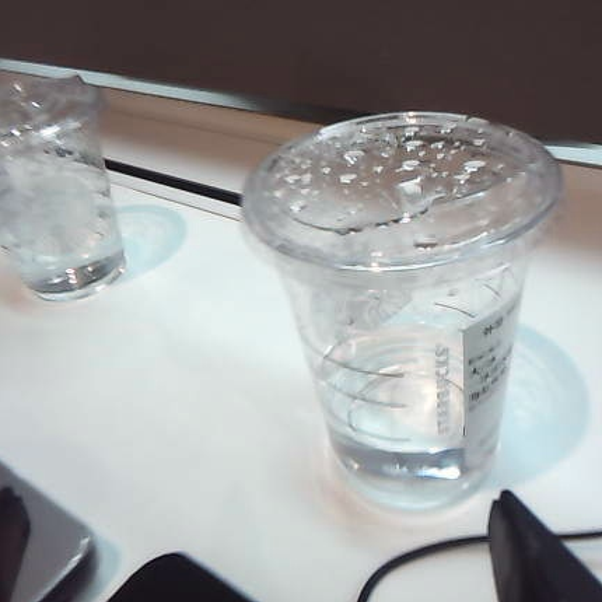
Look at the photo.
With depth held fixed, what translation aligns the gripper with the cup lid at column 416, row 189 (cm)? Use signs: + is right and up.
[+3.5, +0.3]

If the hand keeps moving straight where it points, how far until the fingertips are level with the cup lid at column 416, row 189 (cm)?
10.9

